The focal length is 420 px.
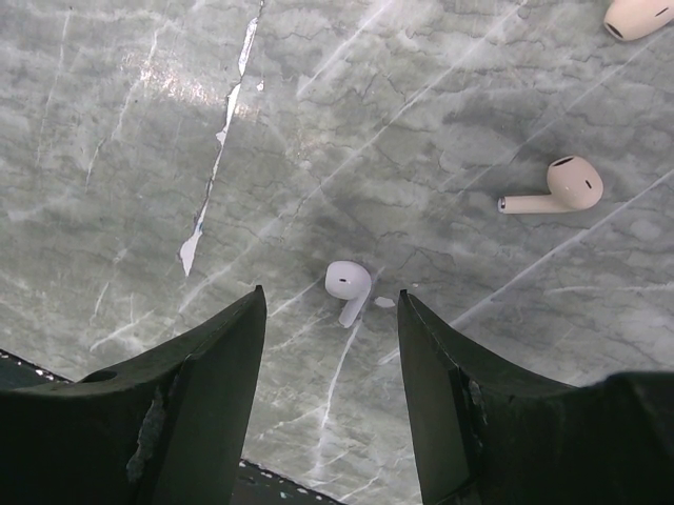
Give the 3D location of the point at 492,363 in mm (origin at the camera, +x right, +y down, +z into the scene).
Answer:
(30, 23, 83)

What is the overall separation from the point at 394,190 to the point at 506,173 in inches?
1.56

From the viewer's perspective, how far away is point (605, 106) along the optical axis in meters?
0.131

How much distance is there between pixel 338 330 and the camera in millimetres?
185

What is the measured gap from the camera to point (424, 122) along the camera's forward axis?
142 mm

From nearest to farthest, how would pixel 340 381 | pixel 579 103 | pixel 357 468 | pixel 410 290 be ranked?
pixel 579 103, pixel 410 290, pixel 340 381, pixel 357 468

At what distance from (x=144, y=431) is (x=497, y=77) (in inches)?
5.31

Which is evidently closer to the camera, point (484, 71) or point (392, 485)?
point (484, 71)

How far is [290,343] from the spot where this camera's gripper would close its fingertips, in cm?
5.4

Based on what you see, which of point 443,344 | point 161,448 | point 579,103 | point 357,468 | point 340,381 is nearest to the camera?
point 161,448

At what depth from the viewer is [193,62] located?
0.147m

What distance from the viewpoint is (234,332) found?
0.353ft

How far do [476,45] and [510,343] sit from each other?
11.6cm

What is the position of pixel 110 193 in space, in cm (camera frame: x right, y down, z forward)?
(-10.0, -2.4, 17.6)

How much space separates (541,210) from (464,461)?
0.346ft

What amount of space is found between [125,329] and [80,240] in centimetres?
5.0

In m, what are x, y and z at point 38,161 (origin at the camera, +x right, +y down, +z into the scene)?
(-0.131, -0.038, 0.175)

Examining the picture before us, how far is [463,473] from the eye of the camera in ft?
0.219

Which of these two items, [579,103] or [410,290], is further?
[410,290]

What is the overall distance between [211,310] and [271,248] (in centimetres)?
4.7

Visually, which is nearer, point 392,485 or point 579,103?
point 579,103

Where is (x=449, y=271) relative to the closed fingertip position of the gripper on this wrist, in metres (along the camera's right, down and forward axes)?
(0.047, -0.010, 0.015)

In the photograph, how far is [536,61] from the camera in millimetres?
129

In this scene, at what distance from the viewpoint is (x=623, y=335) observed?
0.162m

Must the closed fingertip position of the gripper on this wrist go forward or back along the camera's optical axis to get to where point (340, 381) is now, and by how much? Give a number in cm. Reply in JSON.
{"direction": "forward", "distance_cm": 4.8}

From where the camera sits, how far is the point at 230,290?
0.186 m

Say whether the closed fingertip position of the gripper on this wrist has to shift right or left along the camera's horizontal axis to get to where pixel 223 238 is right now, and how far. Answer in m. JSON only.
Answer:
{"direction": "left", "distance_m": 0.046}
